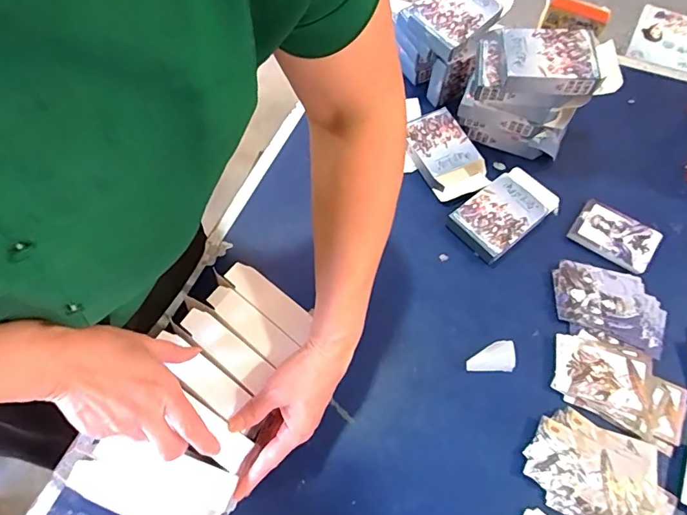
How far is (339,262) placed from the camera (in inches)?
15.91

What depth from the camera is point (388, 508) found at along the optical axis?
47.4cm

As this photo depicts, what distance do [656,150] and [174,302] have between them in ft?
2.244

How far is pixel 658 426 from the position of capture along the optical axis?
0.510 m

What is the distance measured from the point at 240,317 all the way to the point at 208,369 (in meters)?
0.062

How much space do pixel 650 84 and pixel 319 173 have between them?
0.639 m

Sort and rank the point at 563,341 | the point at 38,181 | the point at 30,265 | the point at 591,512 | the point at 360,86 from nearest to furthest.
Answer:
1. the point at 38,181
2. the point at 30,265
3. the point at 360,86
4. the point at 591,512
5. the point at 563,341

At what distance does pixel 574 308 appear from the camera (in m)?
0.559

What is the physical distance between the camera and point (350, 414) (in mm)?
514

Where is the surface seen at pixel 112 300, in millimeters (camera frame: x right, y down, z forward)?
(-168, 31, 333)

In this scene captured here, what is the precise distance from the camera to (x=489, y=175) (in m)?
0.651

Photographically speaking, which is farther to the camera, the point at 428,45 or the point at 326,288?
the point at 428,45

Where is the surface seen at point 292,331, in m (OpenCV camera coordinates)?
(-0.052, 0.076, 0.476)

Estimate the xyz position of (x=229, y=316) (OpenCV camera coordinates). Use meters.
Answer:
(-0.120, 0.062, 0.488)

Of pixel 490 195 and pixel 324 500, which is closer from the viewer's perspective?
pixel 324 500

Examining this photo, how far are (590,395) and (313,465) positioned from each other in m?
0.304

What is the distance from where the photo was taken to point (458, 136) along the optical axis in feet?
2.146

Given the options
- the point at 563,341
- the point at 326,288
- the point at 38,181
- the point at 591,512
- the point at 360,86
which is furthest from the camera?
the point at 563,341

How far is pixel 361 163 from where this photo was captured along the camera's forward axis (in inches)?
14.88

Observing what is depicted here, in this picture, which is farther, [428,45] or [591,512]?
[428,45]

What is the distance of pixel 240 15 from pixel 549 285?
1.585 ft

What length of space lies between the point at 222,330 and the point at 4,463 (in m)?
1.288

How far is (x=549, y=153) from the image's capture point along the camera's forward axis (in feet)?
2.150
